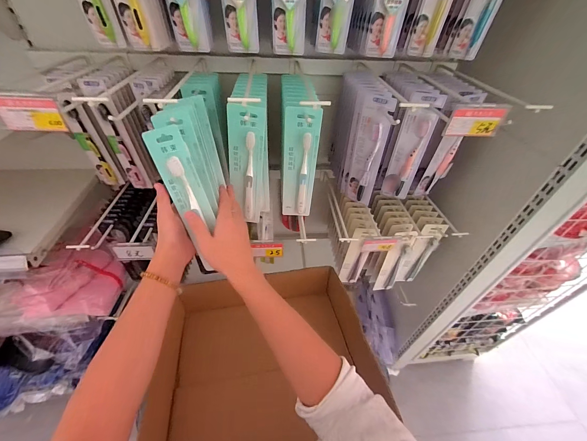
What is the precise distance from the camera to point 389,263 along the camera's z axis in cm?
67.0

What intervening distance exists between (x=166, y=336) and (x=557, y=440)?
4.703ft

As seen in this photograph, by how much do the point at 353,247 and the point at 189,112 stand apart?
18.14 inches

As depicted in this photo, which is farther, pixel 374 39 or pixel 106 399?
pixel 374 39

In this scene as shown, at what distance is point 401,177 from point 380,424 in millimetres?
441

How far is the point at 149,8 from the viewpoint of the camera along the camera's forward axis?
36.8 centimetres

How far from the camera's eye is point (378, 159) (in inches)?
19.43

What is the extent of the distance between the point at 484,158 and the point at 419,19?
1.164 ft

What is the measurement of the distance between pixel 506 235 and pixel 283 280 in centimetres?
50.9

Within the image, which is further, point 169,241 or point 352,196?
point 352,196

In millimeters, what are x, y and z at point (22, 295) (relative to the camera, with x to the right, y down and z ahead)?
(-582, 162, 551)

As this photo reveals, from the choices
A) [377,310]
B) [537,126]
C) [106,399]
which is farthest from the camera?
[377,310]

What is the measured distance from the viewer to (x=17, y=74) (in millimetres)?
523

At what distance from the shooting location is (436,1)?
39.6 centimetres

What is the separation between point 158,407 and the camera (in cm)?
51.0

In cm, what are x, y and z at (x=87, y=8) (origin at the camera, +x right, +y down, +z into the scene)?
(-29.8, -30.6, 37.1)

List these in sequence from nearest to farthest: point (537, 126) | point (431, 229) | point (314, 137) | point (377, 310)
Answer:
point (314, 137) < point (537, 126) < point (431, 229) < point (377, 310)

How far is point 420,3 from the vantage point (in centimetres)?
40.5

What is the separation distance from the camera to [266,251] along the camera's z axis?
0.53 m

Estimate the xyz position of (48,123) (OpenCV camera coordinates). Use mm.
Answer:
(-303, -120, 316)

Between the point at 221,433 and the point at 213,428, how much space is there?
18mm

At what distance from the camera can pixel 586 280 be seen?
666 millimetres

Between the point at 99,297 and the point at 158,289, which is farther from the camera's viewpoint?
the point at 99,297
